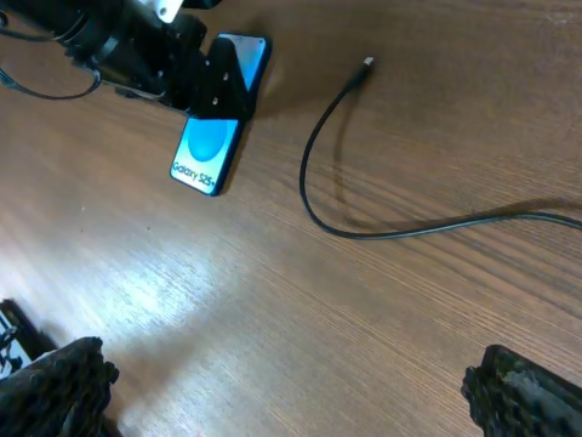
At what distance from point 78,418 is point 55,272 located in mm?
534

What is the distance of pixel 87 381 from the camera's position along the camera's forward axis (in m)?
0.087

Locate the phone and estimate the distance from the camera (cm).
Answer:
[205, 141], 39.7 cm

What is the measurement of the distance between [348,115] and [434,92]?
69 mm

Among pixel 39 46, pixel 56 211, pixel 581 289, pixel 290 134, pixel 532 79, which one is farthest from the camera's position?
pixel 39 46

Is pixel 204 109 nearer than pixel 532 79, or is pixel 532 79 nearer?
pixel 532 79

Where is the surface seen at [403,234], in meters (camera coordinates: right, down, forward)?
(0.080, 0.012, 0.280)

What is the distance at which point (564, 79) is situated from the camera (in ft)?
0.792

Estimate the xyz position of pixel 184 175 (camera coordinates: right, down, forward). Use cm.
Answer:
(-10.9, -4.4, 40.8)

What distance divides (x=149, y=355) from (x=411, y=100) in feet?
1.164

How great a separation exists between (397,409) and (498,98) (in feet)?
0.731

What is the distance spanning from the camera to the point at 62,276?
528mm

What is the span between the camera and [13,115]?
0.682m

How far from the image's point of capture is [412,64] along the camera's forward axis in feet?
0.974

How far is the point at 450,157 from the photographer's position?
273 millimetres

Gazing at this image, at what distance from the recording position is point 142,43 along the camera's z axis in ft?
0.910

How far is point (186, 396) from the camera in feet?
1.245

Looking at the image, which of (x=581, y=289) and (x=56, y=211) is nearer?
(x=581, y=289)
